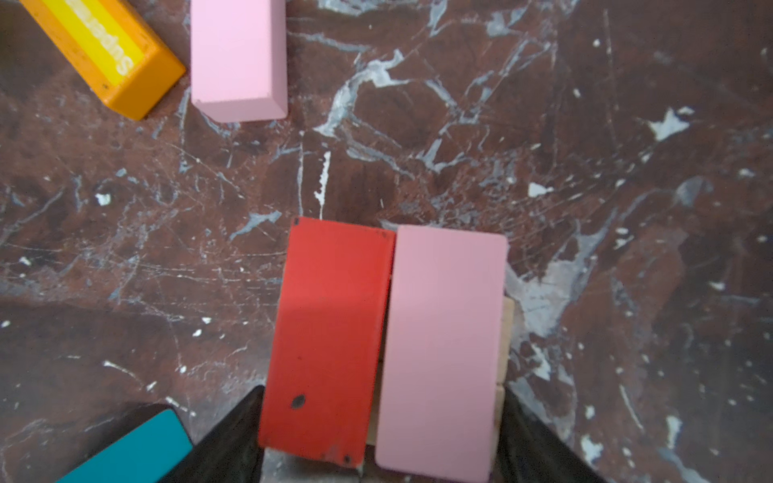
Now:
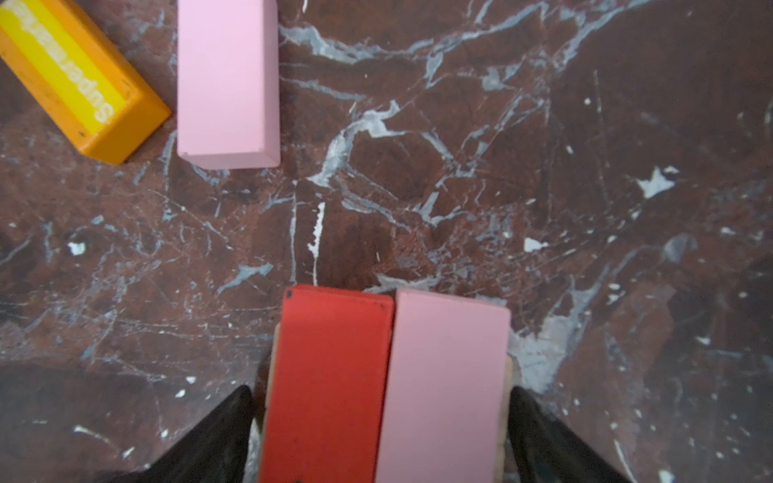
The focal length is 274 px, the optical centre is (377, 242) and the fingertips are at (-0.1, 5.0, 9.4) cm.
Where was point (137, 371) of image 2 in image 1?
[158, 312]
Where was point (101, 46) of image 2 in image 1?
[120, 2]
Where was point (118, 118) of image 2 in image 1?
[138, 71]
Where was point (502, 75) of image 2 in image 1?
[507, 20]
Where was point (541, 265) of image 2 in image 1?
[545, 209]
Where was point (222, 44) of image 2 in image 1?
out of view
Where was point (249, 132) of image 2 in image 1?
[257, 77]
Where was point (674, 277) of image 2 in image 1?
[686, 221]
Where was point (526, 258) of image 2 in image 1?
[530, 203]
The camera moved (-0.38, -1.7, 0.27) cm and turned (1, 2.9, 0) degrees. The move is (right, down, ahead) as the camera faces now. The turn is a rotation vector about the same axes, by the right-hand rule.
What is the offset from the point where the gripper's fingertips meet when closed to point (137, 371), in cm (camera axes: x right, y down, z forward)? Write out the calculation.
In image 1: (158, 312)
Lens distortion: small
Without the rotation = (158, 312) rotated by (-1, -2.9, 0) degrees = (133, 320)
Disparity in y = 320 - 371 = -51 px
Pixels from centre = 320 - 242 = 78 px
Depth = (focal length * move down - pixels from centre * move ahead) / disparity = (274 * (-1.7) - 78 * 0.27) / (-51) = (-465.8 - 21.06) / (-51) = -486.86 / (-51) = 9.5 cm
Right of the camera: about -8.4 cm
Down from the camera: about 4.2 cm
From the fingertips = (right, down, depth) - fingertips = (-8.4, 4.2, 9.5) - (-0.1, 5.0, 9.4) = (-8.3, -0.8, 0.1) cm
Would closing now pinch that exact spot? no
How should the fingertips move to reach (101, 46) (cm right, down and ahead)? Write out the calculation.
In image 1: (120, 2)
Lens distortion: small
Without the rotation = (120, 2) rotated by (-1, -2.9, 0) degrees = (97, -1)
Disparity in y = -1 - 46 = -47 px
Pixels from centre = -1 - 242 = -243 px
Depth = (focal length * move down - pixels from centre * move ahead) / disparity = (274 * (-1.7) - (-243) * 0.27) / (-47) = (-465.8 - (-65.61)) / (-47) = -400.19 / (-47) = 8.5 cm
Right of the camera: about -8.6 cm
Down from the camera: about -5.8 cm
From the fingertips = (right, down, depth) - fingertips = (-8.6, -5.8, 8.5) - (-0.1, 5.0, 9.4) = (-8.5, -10.8, -0.9) cm
Would closing now pinch that exact spot? no
